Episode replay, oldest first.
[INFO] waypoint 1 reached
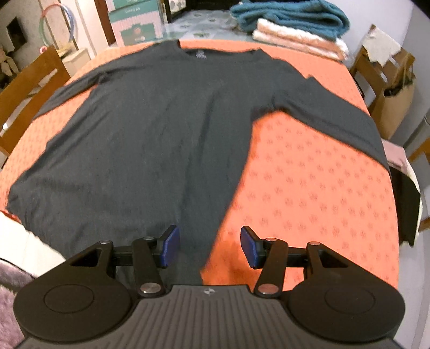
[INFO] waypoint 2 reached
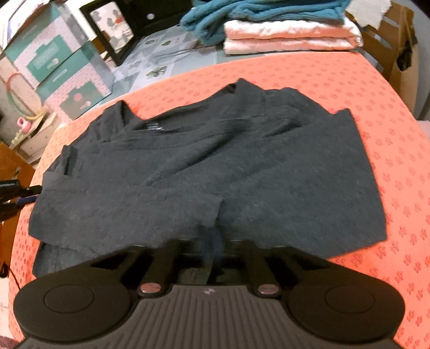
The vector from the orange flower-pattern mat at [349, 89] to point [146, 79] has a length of 0.404 m.
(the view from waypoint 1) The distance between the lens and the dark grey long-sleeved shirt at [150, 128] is 0.287 m.
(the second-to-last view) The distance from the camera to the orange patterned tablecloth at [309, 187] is 0.229 m.
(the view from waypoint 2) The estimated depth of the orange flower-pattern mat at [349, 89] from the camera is 0.218 m.
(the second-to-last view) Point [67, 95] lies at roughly 0.377 m from the camera.
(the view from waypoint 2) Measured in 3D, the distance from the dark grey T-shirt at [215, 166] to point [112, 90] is 0.410 m.
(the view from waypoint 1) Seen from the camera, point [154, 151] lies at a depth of 0.262 m.
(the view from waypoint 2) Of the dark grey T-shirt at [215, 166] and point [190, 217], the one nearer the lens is point [190, 217].
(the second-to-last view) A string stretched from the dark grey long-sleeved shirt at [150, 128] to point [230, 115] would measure 0.123 m.
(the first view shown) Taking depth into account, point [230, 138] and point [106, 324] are 0.252 m apart.
